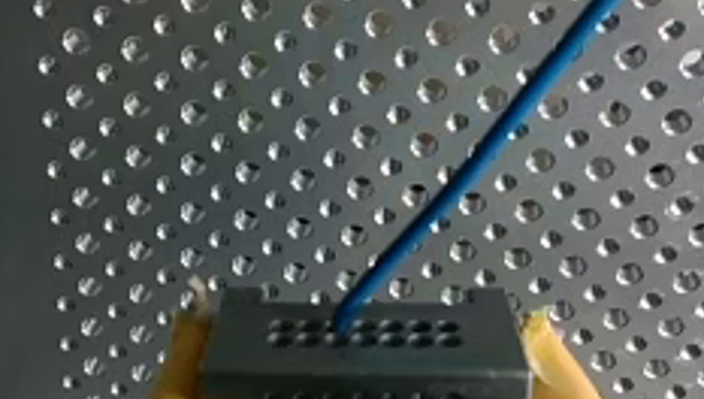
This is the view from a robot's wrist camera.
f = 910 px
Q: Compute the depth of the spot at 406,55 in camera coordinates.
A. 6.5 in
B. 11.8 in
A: B
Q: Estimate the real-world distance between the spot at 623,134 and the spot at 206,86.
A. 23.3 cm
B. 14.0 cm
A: B
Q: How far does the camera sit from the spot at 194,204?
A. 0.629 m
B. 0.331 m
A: B
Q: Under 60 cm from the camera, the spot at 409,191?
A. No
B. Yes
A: B
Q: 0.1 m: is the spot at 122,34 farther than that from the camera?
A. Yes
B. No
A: A
